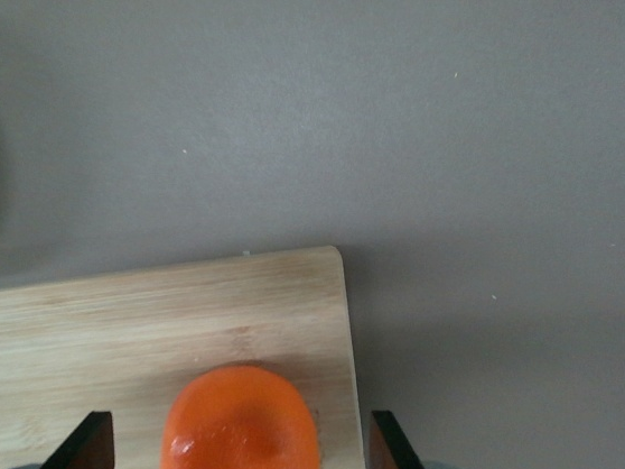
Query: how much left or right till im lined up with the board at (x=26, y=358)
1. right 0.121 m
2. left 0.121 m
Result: 2
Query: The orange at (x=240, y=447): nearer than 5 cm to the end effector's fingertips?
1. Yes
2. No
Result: 1
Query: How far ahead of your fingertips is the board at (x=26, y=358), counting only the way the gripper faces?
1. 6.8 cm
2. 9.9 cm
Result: 1
